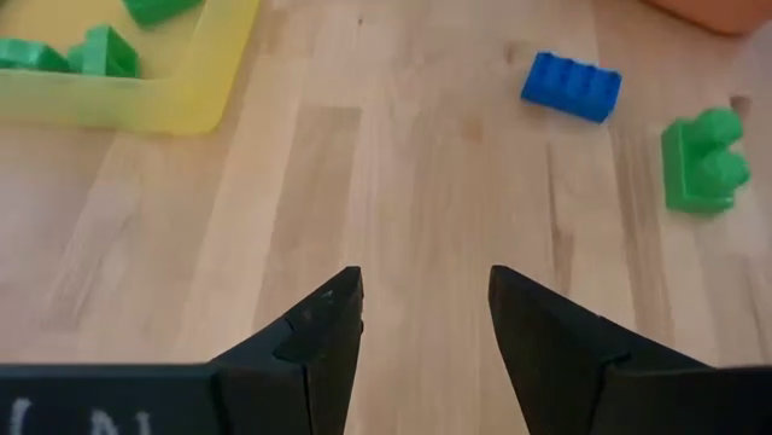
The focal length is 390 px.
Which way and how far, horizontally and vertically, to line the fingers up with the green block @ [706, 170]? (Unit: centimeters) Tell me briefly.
18.5 centimeters right and 0.4 centimeters up, then it's aligned.
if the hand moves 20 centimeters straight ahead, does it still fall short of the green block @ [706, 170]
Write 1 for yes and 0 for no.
0
